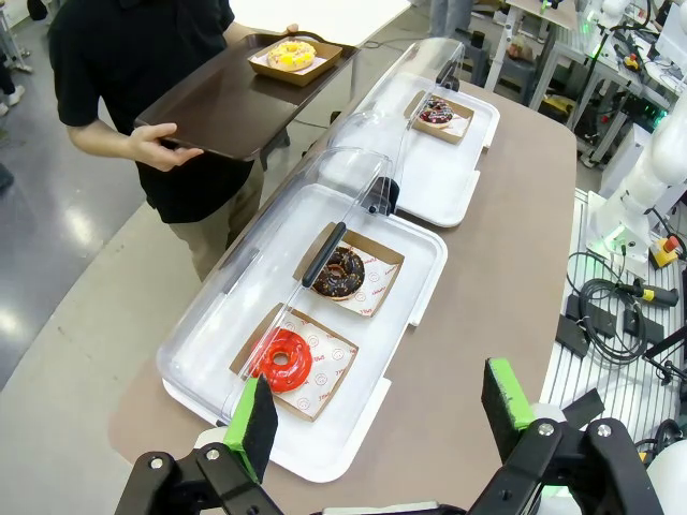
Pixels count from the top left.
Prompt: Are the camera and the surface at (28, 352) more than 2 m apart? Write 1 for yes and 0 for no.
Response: 0

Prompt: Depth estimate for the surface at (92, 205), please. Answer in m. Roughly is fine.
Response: Approximately 1.8 m.

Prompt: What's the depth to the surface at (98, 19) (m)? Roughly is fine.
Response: Approximately 0.5 m.

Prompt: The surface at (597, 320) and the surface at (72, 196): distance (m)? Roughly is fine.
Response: Approximately 2.5 m.

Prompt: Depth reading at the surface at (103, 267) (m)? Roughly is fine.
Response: Approximately 1.6 m.

